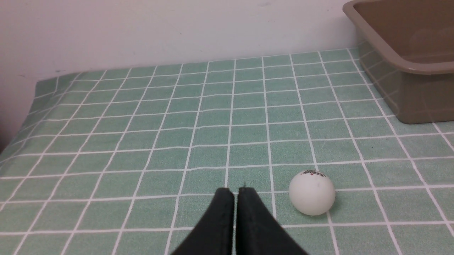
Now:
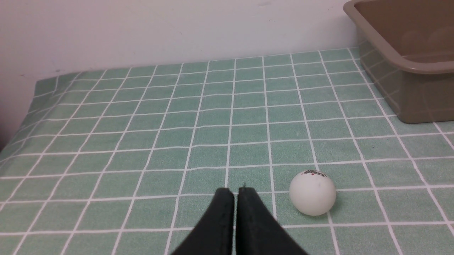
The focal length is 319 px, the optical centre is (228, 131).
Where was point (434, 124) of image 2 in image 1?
[433, 124]
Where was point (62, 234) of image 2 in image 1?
[62, 234]
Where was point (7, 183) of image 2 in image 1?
[7, 184]
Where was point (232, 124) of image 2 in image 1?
[231, 125]
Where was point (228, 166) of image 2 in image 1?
[228, 166]
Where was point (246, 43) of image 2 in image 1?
[246, 44]
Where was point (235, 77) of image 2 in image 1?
[235, 77]
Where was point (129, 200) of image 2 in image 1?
[130, 200]
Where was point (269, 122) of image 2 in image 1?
[269, 123]
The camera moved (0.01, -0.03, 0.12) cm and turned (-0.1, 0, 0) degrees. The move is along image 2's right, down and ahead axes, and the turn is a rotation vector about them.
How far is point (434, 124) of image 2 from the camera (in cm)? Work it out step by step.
Match in image 1: (433, 124)
Lens distortion: small
Corrected for the turn = (433, 124) rotated by (0.1, 0, 0) degrees = (433, 123)
Parallax in x = 433 - 434 = -1 px, too small to triangulate
Depth ≈ 37.0 cm
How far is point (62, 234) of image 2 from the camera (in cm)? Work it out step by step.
Match in image 1: (62, 234)
Lens distortion: small
Corrected for the turn = (62, 234) rotated by (0.1, 0, 0) degrees = (62, 233)
Parallax in y = 233 - 234 = -1 px, too small to triangulate
Depth ≈ 28.6 cm
